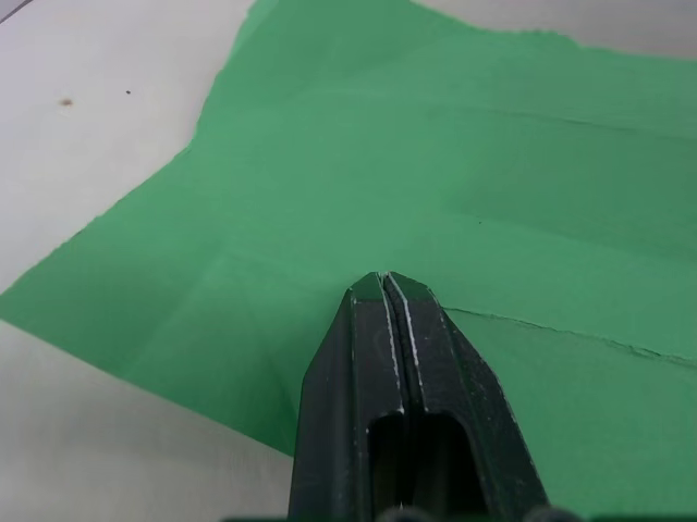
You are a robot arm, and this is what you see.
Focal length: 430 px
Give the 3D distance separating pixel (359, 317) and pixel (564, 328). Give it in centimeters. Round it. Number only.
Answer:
5
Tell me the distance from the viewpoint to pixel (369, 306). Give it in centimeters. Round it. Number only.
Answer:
8
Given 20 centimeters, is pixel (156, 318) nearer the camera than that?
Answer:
yes
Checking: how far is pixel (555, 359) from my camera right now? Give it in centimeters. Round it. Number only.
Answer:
9
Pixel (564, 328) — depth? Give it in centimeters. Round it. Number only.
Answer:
9
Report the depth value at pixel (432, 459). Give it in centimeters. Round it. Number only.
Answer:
6
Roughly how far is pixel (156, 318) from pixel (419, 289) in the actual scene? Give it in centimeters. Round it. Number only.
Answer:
6
